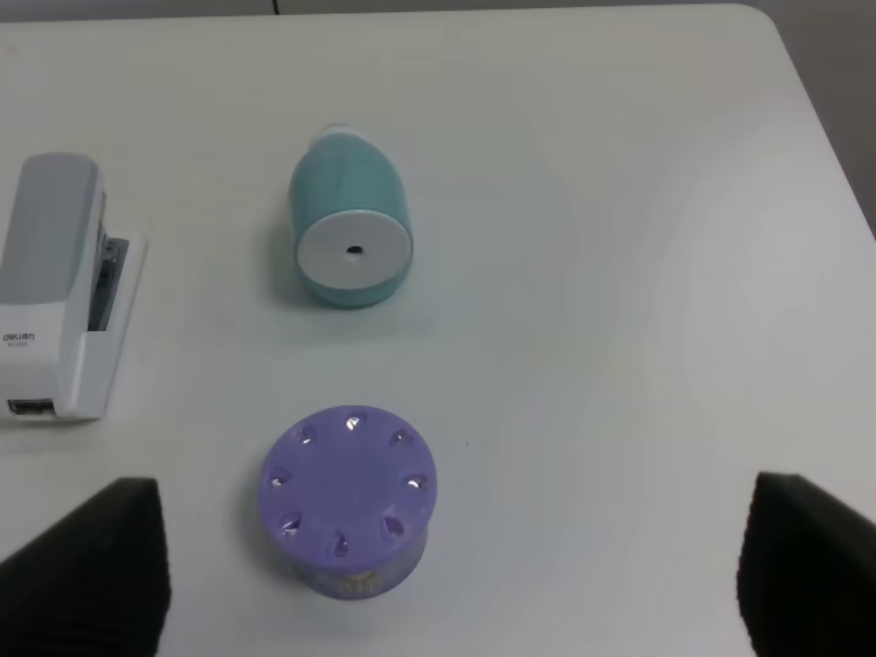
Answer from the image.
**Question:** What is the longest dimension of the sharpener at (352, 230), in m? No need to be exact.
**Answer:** 0.10 metres

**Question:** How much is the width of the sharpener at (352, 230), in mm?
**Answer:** 59 millimetres

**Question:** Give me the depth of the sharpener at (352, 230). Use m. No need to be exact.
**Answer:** 0.41 metres

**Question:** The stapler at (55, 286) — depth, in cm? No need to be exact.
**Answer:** 41 centimetres

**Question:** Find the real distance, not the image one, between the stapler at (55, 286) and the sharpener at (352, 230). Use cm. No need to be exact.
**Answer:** 15 centimetres

